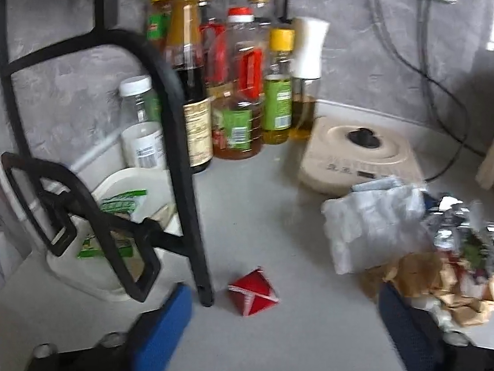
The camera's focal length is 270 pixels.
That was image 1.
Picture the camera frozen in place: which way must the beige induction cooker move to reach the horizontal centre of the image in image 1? Left.
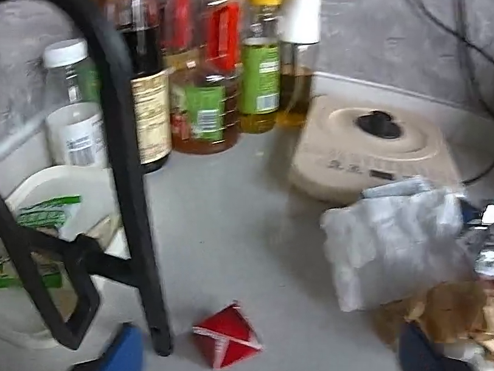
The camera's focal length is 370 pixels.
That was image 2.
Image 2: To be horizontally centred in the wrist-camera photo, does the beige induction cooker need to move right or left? Left.
